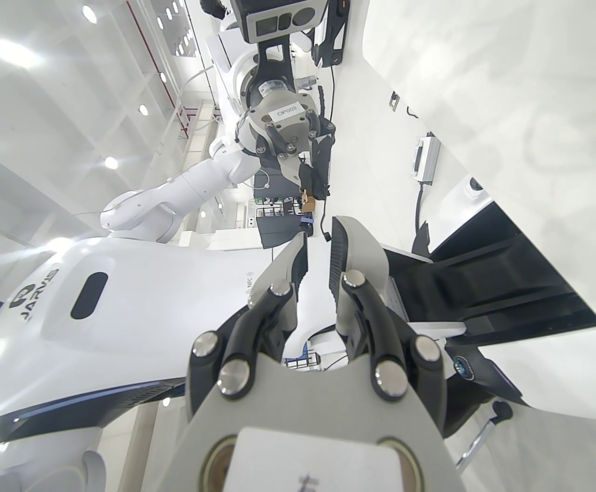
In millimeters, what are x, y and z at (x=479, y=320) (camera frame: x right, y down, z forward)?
(451, 251, 573)

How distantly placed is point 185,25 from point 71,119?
12.645 feet

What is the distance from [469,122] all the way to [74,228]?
230.92 inches

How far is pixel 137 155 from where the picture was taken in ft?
16.509

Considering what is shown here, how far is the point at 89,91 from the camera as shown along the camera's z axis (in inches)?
157.09

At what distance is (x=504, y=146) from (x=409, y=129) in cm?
137.8

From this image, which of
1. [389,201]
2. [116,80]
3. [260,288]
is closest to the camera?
[260,288]

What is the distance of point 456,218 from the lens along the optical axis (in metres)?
0.648

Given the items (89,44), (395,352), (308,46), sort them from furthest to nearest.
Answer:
(89,44) → (308,46) → (395,352)

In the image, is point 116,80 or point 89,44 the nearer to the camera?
point 89,44

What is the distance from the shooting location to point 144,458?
3.685 m

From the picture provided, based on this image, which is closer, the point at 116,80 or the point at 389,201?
the point at 389,201

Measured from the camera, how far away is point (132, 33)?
4993 mm

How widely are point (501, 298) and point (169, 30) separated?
8495 mm

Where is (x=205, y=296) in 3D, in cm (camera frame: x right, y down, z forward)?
(-18.6, 11.2, 34.7)

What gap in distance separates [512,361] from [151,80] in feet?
27.159

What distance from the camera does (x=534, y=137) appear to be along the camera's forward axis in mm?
191

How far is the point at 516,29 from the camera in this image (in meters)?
0.197

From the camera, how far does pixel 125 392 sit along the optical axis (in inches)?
11.68

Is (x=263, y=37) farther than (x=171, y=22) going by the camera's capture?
No

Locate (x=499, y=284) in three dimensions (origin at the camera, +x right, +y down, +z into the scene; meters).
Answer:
(0.474, 0.141, 0.536)

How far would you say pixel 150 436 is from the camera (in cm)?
387.5

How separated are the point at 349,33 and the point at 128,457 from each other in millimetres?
6906
